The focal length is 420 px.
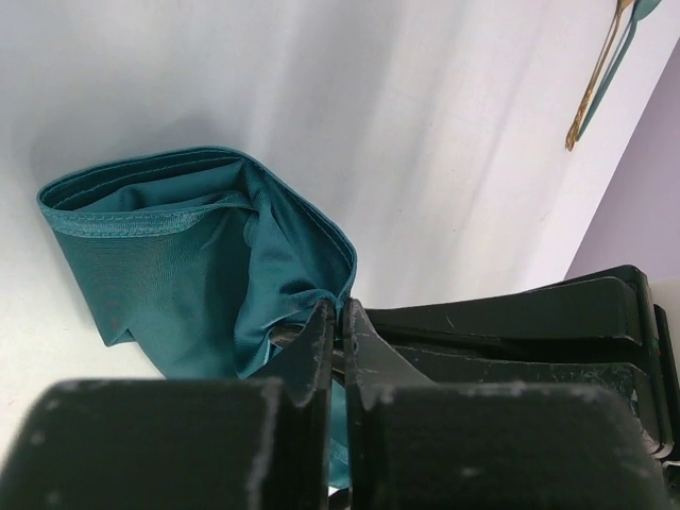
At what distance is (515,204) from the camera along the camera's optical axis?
428 mm

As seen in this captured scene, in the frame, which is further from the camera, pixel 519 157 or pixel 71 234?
pixel 519 157

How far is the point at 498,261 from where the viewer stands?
0.464 metres

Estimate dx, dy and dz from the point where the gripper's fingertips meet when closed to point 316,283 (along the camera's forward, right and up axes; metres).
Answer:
(0.005, -0.007, 0.008)

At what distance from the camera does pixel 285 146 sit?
0.200m

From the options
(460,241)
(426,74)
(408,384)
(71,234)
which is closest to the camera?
(408,384)

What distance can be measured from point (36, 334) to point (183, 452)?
0.166 metres

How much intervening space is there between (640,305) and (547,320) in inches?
1.11

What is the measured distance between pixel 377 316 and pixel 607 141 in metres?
0.580

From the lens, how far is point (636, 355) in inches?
4.73

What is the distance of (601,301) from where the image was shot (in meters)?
0.130

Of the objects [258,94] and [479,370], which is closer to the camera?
[479,370]

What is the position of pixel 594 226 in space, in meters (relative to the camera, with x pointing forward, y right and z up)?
(0.728, 0.461, 0.057)

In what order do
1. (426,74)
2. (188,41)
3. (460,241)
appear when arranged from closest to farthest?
(188,41)
(426,74)
(460,241)

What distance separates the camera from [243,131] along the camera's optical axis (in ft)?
0.594

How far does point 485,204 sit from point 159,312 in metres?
0.306

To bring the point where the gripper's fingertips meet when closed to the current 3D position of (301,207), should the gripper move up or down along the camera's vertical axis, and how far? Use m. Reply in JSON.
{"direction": "up", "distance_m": 0.037}

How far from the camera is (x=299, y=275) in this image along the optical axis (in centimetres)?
15.4

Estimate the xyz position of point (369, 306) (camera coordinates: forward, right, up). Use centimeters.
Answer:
(31.2, 2.2, -3.7)

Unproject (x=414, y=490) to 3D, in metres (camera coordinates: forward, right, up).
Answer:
(0.028, 0.005, -0.016)

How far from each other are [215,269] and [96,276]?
4.2 cm

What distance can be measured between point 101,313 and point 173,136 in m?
0.073

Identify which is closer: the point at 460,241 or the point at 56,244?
the point at 56,244

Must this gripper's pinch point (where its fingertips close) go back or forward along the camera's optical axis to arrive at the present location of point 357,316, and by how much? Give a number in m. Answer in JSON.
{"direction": "back", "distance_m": 0.027}

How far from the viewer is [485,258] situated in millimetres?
431

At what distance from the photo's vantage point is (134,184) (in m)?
0.146

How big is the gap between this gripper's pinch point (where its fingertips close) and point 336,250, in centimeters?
2.2
